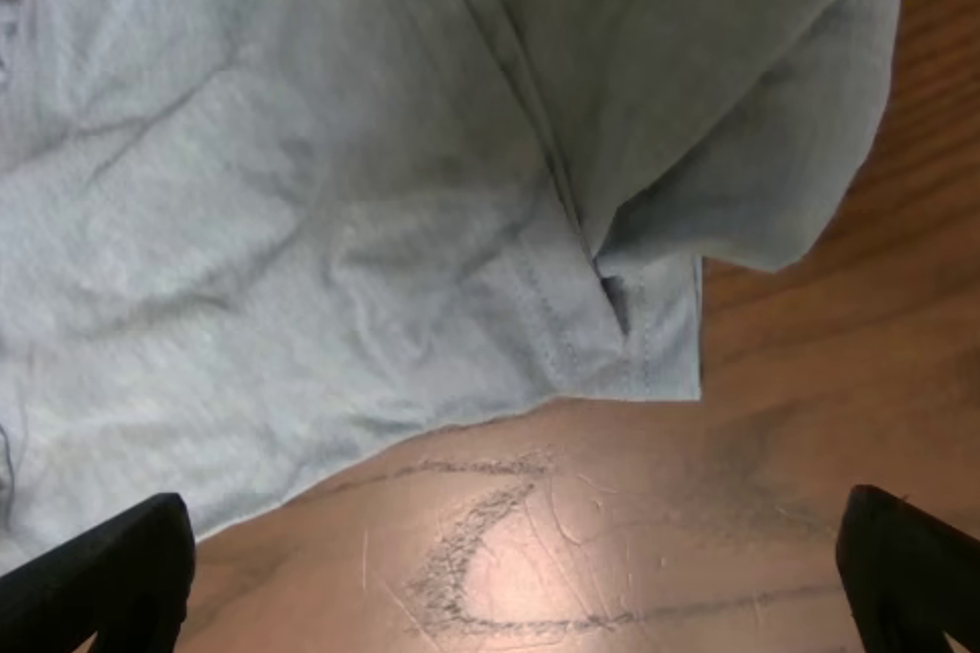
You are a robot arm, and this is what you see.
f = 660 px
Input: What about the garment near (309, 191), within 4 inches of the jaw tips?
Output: Nope.
